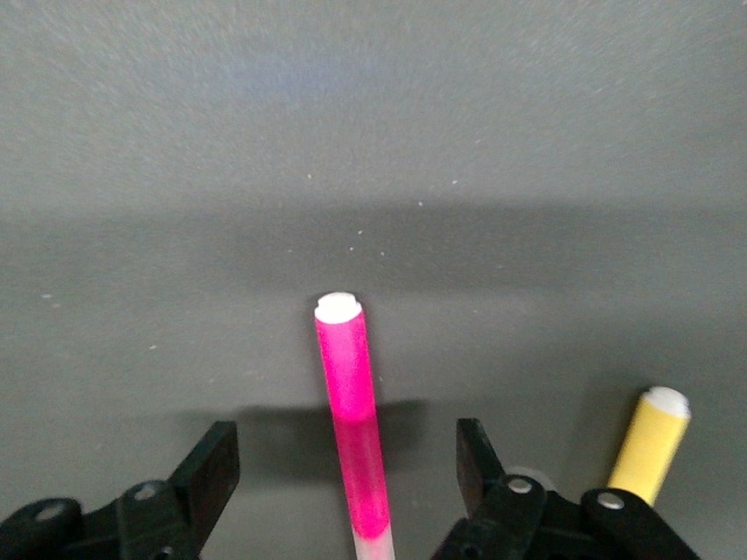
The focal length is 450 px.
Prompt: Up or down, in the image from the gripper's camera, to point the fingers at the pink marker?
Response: up

